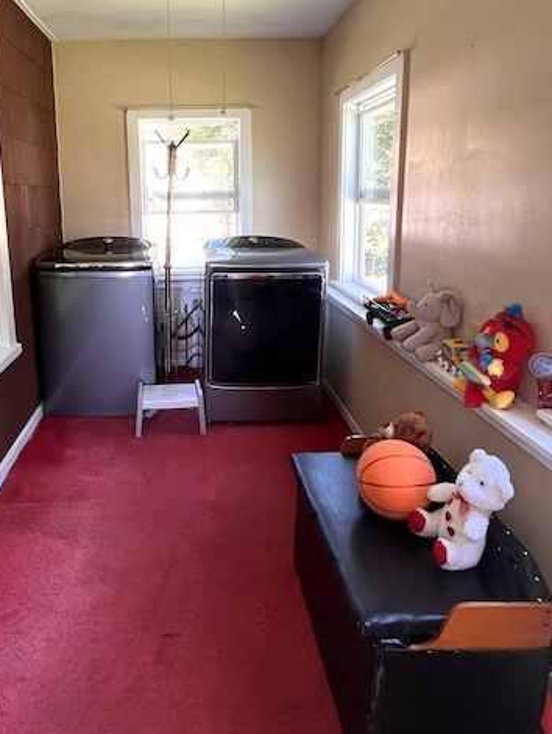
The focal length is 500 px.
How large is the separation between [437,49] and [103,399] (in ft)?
8.15

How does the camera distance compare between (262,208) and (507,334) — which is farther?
(262,208)

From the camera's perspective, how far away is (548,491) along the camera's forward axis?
1.48 meters

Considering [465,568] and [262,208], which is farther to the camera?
[262,208]

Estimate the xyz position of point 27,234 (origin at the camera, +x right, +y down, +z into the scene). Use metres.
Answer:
(-1.43, -0.77, 2.63)

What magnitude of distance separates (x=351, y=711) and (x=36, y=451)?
196 centimetres

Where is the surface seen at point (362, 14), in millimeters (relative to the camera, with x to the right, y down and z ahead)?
(467, -1935, 2577)

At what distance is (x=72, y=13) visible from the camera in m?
2.55

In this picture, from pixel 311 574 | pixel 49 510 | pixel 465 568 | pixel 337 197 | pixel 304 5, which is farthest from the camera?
pixel 337 197

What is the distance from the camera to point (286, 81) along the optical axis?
3.37 m

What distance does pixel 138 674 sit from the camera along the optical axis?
155cm

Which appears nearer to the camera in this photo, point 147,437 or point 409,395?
point 409,395

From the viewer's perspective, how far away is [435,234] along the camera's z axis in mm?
2087

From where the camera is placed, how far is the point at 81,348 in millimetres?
2882

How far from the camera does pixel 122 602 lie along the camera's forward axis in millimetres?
1777

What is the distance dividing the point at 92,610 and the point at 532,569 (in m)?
1.29

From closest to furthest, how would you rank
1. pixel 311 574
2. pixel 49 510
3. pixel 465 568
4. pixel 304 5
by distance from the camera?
pixel 465 568
pixel 311 574
pixel 49 510
pixel 304 5

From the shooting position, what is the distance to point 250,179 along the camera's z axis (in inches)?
140

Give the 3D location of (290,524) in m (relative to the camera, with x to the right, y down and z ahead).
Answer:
(0.03, 0.62, 2.23)

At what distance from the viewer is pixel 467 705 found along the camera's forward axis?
50.4 inches

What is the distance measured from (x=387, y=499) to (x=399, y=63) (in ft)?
6.11

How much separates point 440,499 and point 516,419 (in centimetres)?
33

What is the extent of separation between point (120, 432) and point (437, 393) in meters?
1.74
